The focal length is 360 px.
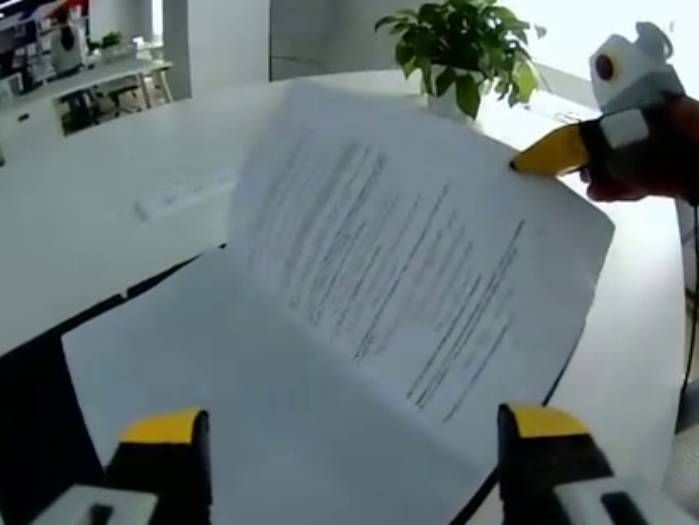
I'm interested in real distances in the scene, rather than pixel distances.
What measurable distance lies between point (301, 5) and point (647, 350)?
3587 mm

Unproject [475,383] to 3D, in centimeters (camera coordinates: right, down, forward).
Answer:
(7.8, 7.5, 20.3)

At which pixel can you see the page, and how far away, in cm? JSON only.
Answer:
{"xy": [399, 250], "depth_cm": 23.7}

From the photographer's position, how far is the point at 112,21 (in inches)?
174.91

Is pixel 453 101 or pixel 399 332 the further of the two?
pixel 453 101

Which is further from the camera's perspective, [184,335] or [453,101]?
[453,101]

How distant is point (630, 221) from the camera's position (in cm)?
46.0

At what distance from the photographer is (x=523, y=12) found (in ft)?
5.693

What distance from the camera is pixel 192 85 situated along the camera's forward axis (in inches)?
91.86

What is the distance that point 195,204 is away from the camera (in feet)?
1.377

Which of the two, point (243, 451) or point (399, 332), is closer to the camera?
point (243, 451)

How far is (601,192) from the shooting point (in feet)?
0.657

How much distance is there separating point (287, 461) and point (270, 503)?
3.0 cm

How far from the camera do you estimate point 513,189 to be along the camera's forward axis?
0.201 m

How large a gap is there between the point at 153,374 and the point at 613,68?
0.420 meters

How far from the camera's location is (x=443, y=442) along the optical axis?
0.651 feet

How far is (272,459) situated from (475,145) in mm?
235

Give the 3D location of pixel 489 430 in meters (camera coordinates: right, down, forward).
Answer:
(0.088, 0.107, 0.197)
